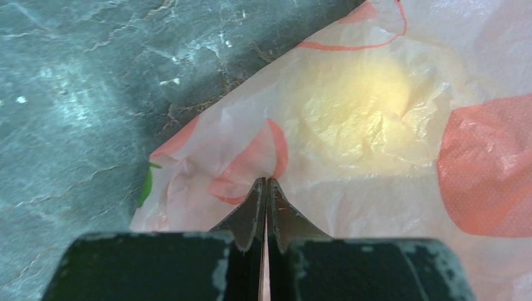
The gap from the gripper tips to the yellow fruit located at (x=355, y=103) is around 2.5 inches.
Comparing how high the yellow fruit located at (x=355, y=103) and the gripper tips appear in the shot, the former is higher.
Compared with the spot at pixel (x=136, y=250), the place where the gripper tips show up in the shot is higher.
